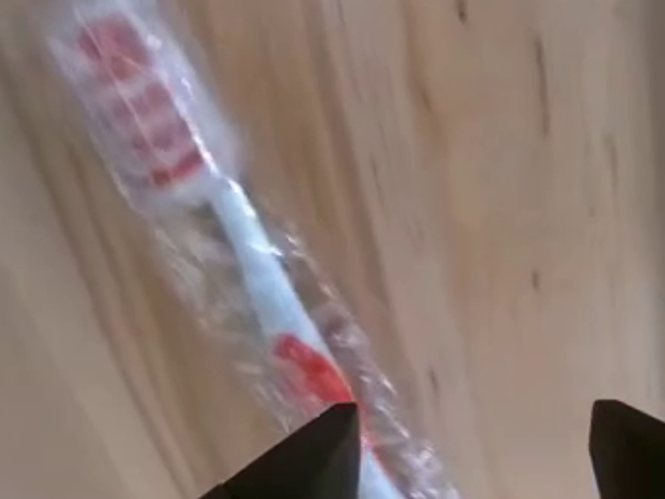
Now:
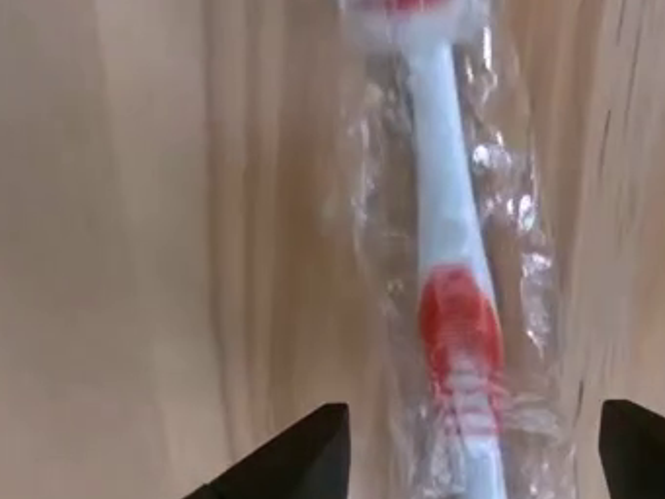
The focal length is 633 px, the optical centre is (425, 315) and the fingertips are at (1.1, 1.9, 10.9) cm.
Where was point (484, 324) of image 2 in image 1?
[327, 373]
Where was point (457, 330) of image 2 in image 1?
[311, 379]
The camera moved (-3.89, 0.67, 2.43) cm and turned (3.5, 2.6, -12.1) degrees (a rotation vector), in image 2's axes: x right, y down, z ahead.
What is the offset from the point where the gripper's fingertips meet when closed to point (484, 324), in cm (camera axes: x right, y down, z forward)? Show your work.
In image 1: (327, 373)
Lens distortion: small
Corrected for the turn = (327, 373) rotated by (-3.5, -2.6, 12.1) degrees = (283, 387)
Shift in x = 283 - 484 = -201 px
Pixels from centre = 283 - 425 = -142 px
Depth = (focal length * move right - pixels from centre * move ahead) / shift = (633 * (-3.89) - (-142) * 2.43) / (-201) = (-2462.37 - (-345.06)) / (-201) = -2117.31 / (-201) = 10.5 cm
Right of the camera = (x - centre x) * depth / focal length = (484 - 425) * 10.5 / 633 = 1.0 cm
Down from the camera = (y - centre y) * depth / focal length = (324 - 315) * 10.5 / 633 = 0.1 cm
Offset = (right, down, depth) - fingertips = (1.0, 0.1, 10.5) - (1.1, 1.9, 10.9) = (-0.1, -1.8, -0.4) cm
Would closing now pinch that exact spot? maybe
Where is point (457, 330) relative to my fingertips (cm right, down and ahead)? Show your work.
In image 1: (311, 379)
Lens distortion: small
Corrected for the turn = (311, 379) rotated by (-3.5, -2.6, 12.1) degrees = (265, 390)
Shift in x = 265 - 457 = -192 px
Pixels from centre = 265 - 425 = -160 px
Depth = (focal length * move right - pixels from centre * move ahead) / shift = (633 * (-3.89) - (-160) * 2.43) / (-192) = (-2462.37 - (-388.8)) / (-192) = -2073.57 / (-192) = 10.8 cm
Right of the camera = (x - centre x) * depth / focal length = (457 - 425) * 10.8 / 633 = 0.5 cm
Down from the camera = (y - centre y) * depth / focal length = (330 - 315) * 10.8 / 633 = 0.3 cm
Offset = (right, down, depth) - fingertips = (0.5, 0.3, 10.8) - (1.1, 1.9, 10.9) = (-0.6, -1.6, -0.1) cm
Would closing now pinch that exact spot? maybe
